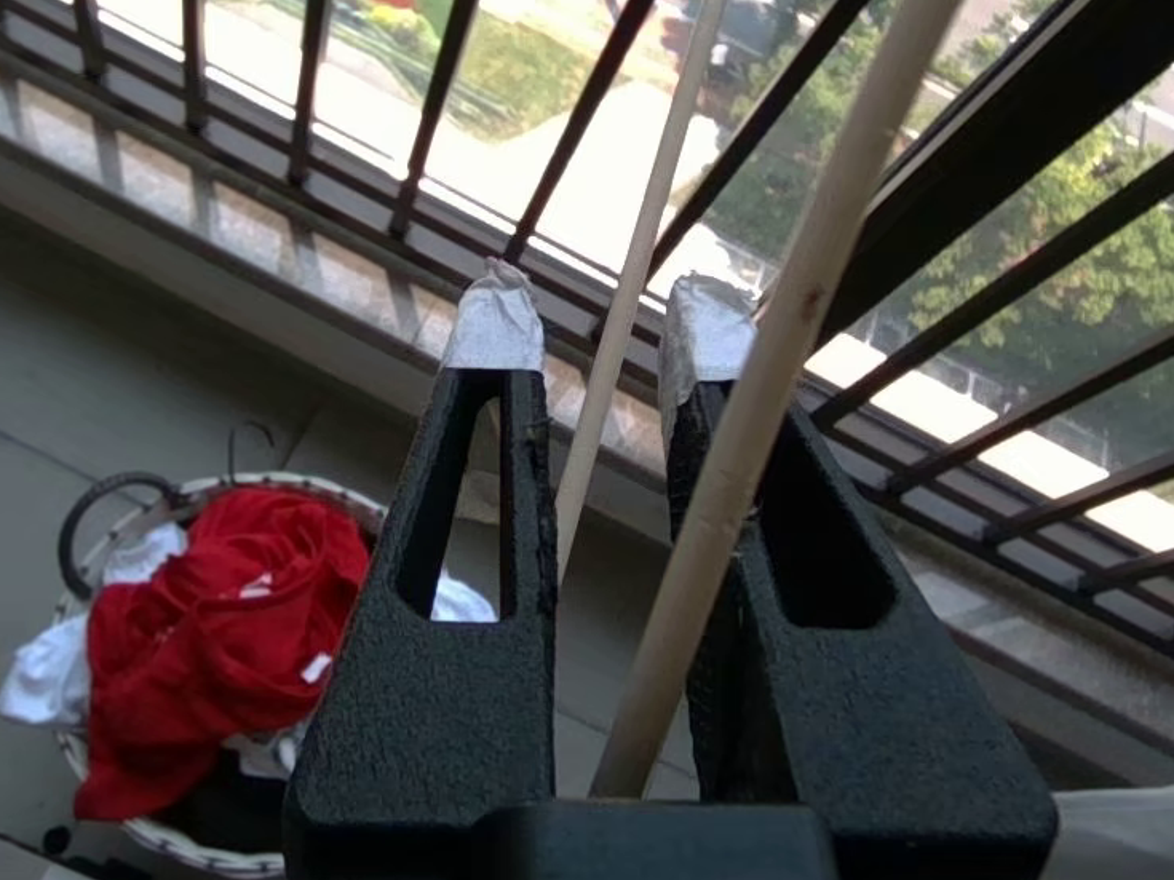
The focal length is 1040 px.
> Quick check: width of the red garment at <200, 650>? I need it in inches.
About 6.3 in.
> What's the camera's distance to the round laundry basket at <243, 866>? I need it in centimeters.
About 85.9 cm.
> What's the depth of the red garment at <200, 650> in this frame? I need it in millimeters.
About 836 mm.
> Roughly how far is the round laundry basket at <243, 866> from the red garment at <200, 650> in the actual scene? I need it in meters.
About 0.192 m.
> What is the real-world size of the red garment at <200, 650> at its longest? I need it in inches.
About 11.4 in.
